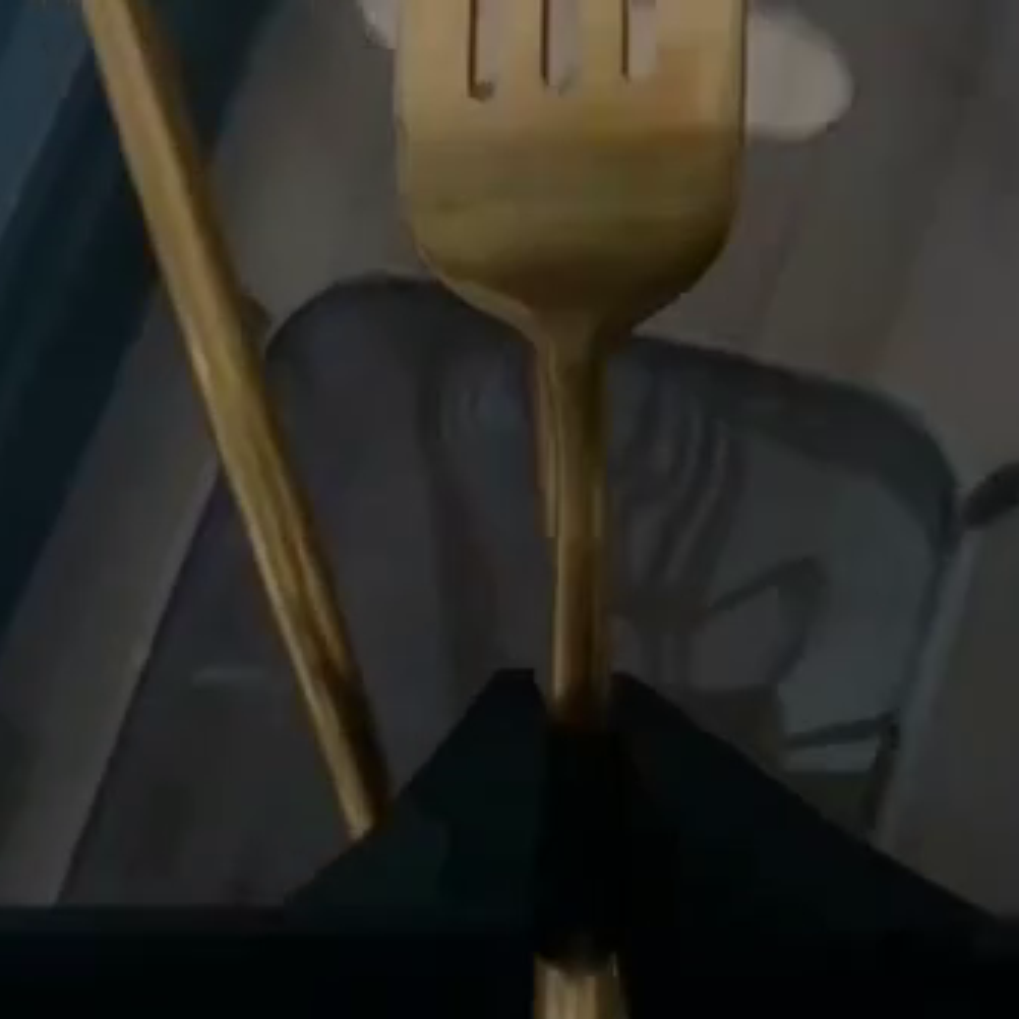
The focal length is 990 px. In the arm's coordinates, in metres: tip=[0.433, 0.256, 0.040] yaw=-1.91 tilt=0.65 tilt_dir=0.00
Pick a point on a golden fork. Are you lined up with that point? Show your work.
Golden fork: pixel (559, 154)
Going straight down, the gripper lands at: (630, 754)
Offset right in the picture ≈ 0.007 m (as if seen from straight overhead; perspective puts the point's pixel left of the landing spot)
Offset up in the picture ≈ 0.044 m
Picture right, in the arm's axes = (cos(yaw), sin(yaw)) = (cos(-1.91), sin(-1.91)) = (-0.333, -0.943)
Picture up, in the arm's axes = (-sin(yaw), cos(yaw)) = (0.943, -0.333)
Move = offset right × picture right + offset up × picture up = 0.007 × (-0.333, -0.943) + 0.044 × (0.943, -0.333) = (0.039, -0.021) m
Goal = tip + move = (0.433, 0.256) + (0.039, -0.021) = (0.472, 0.235) m
Distance to move = √(0.039² + (-0.021)²) = 0.044 m
Lined up (within 0.02 m)? 0.044 ≥ 0.02, so no
